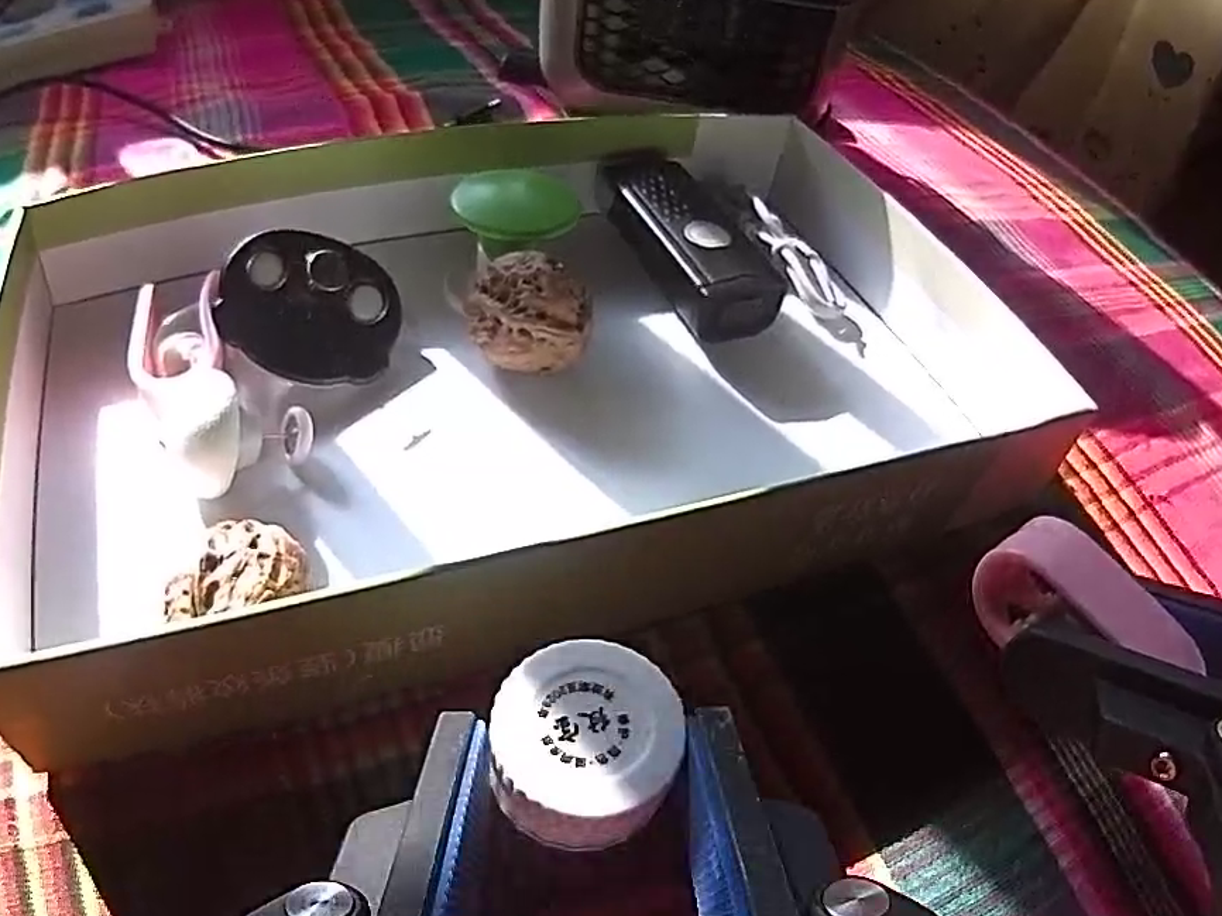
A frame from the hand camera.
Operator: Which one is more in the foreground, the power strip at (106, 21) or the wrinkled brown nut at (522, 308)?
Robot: the wrinkled brown nut
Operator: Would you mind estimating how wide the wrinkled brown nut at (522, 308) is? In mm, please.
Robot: 31 millimeters
